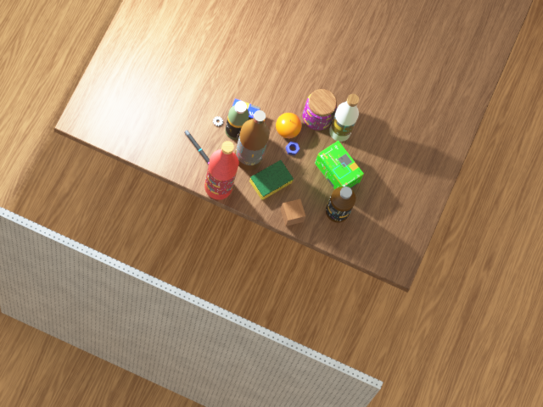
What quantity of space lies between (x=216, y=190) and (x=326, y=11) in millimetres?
657

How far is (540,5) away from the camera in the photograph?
5408 millimetres

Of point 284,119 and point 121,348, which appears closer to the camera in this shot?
point 284,119

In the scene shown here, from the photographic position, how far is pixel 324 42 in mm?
4493

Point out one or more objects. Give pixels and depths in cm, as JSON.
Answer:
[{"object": "bottle", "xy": [252, 142], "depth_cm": 415.8}]

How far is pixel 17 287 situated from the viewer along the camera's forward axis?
449.1cm

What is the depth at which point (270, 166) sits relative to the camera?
4317mm

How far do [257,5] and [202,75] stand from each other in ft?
0.881

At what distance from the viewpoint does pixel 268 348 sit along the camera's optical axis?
156.67 inches

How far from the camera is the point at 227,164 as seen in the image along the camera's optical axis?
13.457 feet

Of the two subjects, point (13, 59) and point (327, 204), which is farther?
point (13, 59)

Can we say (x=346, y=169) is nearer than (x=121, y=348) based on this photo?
Yes

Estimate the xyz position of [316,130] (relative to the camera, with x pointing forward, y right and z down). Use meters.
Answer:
(4.396, 0.125, -0.202)

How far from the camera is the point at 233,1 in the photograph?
450.4 centimetres

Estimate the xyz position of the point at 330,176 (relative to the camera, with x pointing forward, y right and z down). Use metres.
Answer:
(4.322, 0.160, -0.072)

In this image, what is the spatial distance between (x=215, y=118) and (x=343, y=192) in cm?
43.9

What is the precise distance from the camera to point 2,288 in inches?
180.32

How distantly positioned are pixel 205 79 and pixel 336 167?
450 mm
